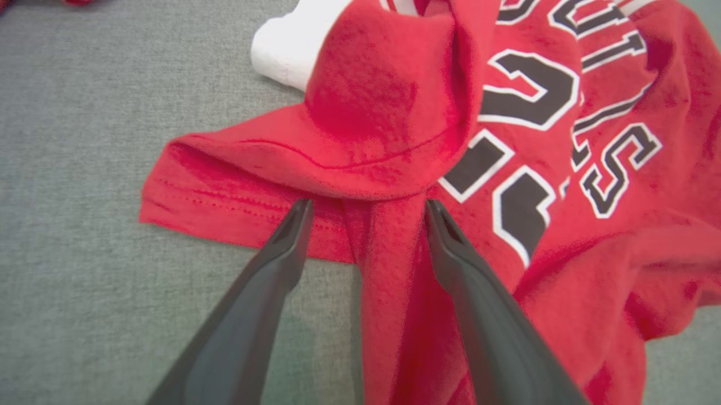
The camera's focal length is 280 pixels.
Query: Tell me how much more distant the spot at <276, 189> is than the spot at <471, 282>. (Unit: centimetres) Format: JSON
Result: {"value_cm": 3.4}
Query: If you stretched a string from the spot at <471, 282> straight to the spot at <92, 275>, how long would it be? (Unit: centimetres) Format: JSON
Result: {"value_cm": 12.0}
Query: How far off is the spot at <92, 275> from whoever took this picture? (Unit: centimetres) Format: JSON
Result: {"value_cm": 8.9}
Query: Is it the case that the spot at <264, 172> lies farther from the camera than the spot at <476, 269>? Format: JSON
Result: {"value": true}
Query: Estimate depth: the spot at <69, 306>. (Unit: centimetres) Format: JSON
Result: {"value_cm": 8.5}
Query: Estimate the distance from the camera to the spot at <442, 227>. (Unit: centimetres) Format: JSON
Result: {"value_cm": 8.8}
